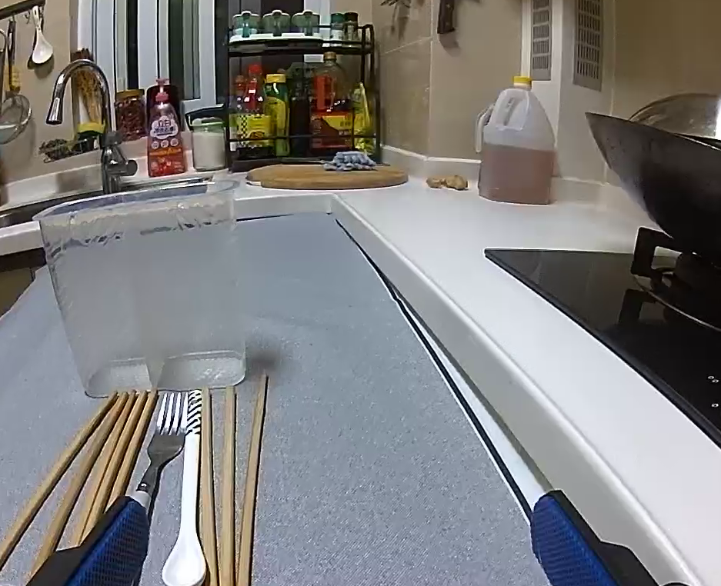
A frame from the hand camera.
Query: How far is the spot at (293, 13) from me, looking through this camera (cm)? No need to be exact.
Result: 128 centimetres
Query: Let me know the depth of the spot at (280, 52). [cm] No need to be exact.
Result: 116 centimetres
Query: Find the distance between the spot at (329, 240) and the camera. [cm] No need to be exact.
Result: 70 centimetres
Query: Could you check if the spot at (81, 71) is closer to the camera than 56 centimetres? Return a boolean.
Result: false
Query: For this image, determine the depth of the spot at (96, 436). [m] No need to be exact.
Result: 0.29 metres
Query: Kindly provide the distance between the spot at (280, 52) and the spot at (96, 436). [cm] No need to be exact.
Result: 116 centimetres
